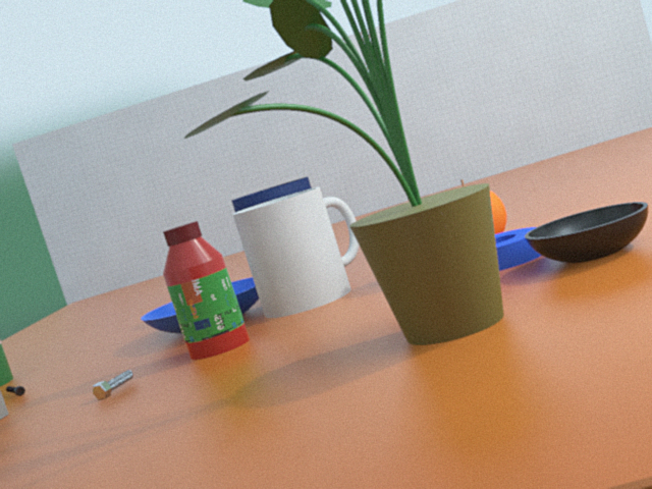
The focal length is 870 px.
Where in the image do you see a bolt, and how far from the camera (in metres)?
[113,384], 0.685 metres

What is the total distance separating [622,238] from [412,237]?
0.185 meters

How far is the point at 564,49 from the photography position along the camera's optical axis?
1.589 metres

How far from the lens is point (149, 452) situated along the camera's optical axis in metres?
0.487

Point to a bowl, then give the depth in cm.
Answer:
[591,238], 60.1 cm

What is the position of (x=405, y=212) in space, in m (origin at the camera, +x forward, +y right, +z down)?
(0.525, 0.048, -0.019)

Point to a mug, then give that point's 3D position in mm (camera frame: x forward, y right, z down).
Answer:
(295, 252), at (782, -27, 7)

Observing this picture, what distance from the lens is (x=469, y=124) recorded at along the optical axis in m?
1.615

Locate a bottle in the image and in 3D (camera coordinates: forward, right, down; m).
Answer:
(202, 293), at (0.703, -0.100, 0.040)

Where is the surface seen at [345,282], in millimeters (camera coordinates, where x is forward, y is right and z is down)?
(813, 19, 36)

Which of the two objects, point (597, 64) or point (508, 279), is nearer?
point (508, 279)

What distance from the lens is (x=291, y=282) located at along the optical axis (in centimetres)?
78.5

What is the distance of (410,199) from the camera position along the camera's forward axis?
543mm

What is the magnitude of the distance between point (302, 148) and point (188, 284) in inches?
37.82

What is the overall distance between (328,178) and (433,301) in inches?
44.65

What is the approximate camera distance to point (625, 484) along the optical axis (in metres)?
0.281

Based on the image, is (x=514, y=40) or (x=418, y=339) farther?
(x=514, y=40)

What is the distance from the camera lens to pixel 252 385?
0.569m

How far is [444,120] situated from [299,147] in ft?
0.907

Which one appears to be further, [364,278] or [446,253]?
[364,278]

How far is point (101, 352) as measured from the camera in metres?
0.919
